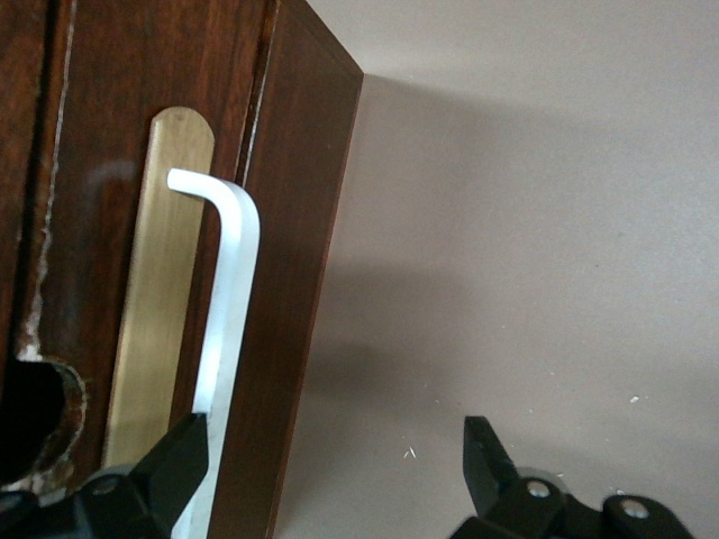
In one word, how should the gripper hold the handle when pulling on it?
Firmly
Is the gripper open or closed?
The gripper is open.
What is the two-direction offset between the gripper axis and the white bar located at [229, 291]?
Left 3.3 centimetres and up 5.8 centimetres.
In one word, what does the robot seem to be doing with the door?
Opening
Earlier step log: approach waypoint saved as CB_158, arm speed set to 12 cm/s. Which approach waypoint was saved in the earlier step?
Waypoint CB_158
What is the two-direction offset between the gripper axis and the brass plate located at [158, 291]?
Left 6.1 centimetres and up 5.7 centimetres.
